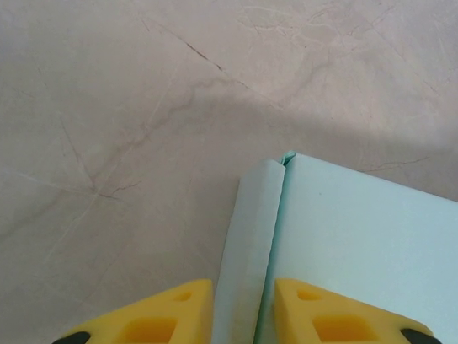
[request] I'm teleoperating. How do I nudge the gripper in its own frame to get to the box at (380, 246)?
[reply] Shift 4 centimeters right, 0 centimeters up and 2 centimeters forward.
